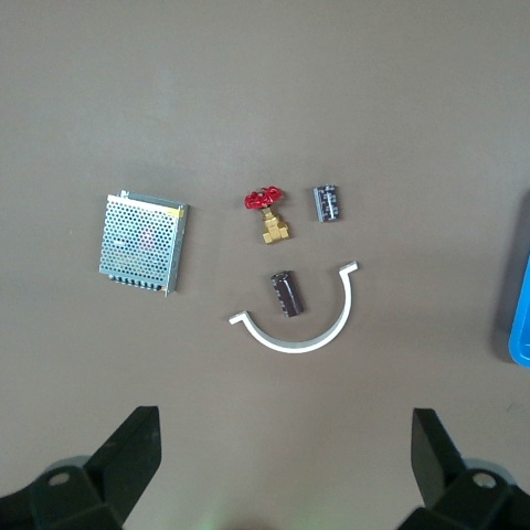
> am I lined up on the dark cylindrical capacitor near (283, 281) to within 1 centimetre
Nope.
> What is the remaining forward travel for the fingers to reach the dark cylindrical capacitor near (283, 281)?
Close to 440 millimetres.
